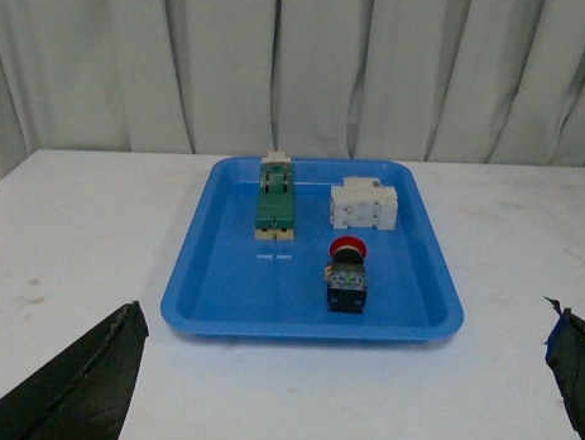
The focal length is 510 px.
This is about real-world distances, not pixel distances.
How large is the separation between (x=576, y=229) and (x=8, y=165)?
29.96 inches

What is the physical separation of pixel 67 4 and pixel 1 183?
255 mm

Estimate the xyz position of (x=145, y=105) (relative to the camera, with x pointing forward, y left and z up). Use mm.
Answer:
(702, 205, 160)

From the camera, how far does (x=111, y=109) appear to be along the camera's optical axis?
2.372 ft

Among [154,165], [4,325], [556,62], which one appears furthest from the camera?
[154,165]

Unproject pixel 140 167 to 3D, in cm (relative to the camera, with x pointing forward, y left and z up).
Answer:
(72.5, 21.8, 7.6)

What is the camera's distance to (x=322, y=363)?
42.7cm

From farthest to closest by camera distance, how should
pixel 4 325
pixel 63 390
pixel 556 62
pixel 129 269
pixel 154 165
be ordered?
pixel 154 165, pixel 556 62, pixel 129 269, pixel 4 325, pixel 63 390

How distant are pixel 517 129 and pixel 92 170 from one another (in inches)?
23.87

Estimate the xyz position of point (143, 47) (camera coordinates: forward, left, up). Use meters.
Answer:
(0.642, 0.192, 0.222)

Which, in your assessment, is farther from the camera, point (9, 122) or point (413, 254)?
point (9, 122)

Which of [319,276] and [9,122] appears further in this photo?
[9,122]

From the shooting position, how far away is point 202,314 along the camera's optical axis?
0.473 m

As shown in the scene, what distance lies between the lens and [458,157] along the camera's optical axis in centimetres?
74.8

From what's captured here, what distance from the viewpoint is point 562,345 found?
0.097m

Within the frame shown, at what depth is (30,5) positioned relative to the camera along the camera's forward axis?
2.048 feet

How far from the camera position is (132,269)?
1.735ft

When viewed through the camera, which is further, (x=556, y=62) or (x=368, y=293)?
(x=556, y=62)

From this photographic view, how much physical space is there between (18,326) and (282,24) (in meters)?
0.447

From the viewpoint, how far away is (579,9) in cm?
59.4

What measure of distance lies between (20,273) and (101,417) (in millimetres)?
505

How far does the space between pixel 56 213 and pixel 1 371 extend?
9.73 inches

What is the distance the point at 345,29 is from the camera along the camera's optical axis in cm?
62.5
